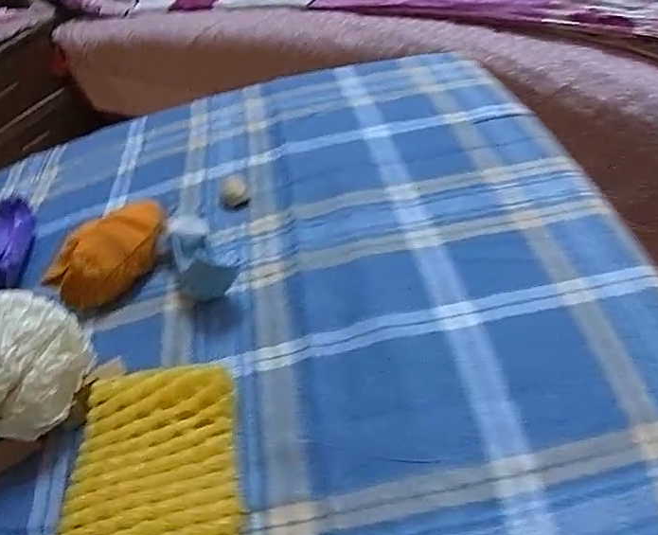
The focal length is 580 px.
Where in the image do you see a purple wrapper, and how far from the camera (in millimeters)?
(4, 244), 279 millimeters

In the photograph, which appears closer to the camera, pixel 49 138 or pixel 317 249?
pixel 317 249

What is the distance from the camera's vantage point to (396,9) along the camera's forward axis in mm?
821

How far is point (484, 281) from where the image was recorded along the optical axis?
0.709 feet

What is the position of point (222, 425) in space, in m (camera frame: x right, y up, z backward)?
(-0.033, -0.049, -0.172)

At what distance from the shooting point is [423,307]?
211 mm

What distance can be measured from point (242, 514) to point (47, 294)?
17.3 cm

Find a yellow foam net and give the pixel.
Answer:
(153, 492)

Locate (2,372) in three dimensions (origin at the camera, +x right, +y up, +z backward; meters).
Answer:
(-0.107, -0.031, -0.168)

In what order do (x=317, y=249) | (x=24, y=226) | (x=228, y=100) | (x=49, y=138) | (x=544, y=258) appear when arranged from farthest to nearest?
(x=49, y=138) > (x=228, y=100) > (x=24, y=226) > (x=317, y=249) > (x=544, y=258)

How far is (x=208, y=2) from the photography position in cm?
114.6

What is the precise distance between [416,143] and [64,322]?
7.89 inches

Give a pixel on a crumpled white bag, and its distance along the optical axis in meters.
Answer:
(7,363), 0.169 meters

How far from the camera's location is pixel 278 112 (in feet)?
1.214

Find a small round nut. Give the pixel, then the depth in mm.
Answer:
(236, 192), 286 mm

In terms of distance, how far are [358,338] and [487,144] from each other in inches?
5.86

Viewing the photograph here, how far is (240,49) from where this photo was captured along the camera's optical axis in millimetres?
998

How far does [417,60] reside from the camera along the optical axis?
1.338 feet

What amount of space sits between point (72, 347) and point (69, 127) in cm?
166.7

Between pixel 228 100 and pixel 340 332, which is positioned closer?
pixel 340 332

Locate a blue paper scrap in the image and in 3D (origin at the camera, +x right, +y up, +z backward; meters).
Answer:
(201, 258), at (-0.047, 0.004, -0.214)

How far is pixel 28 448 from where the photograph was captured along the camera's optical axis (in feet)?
0.612
